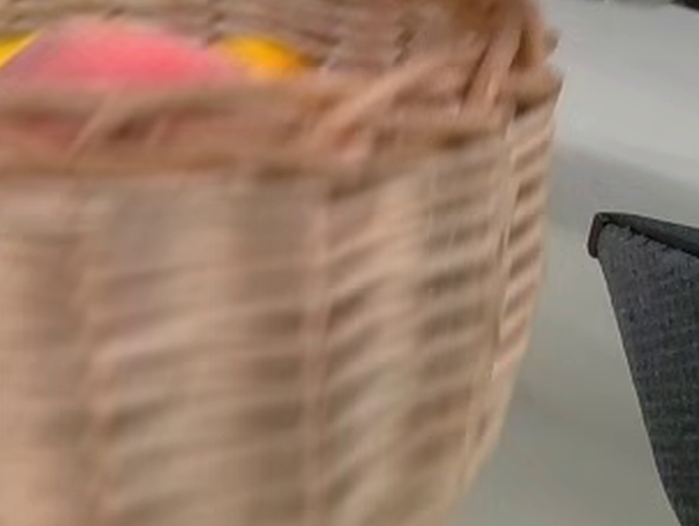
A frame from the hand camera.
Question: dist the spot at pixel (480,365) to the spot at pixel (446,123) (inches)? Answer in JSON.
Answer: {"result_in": 2.2}

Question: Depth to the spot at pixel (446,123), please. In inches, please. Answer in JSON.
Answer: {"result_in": 5.9}

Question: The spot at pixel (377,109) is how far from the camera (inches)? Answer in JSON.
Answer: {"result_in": 5.7}

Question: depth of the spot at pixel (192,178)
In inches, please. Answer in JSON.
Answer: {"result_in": 4.8}

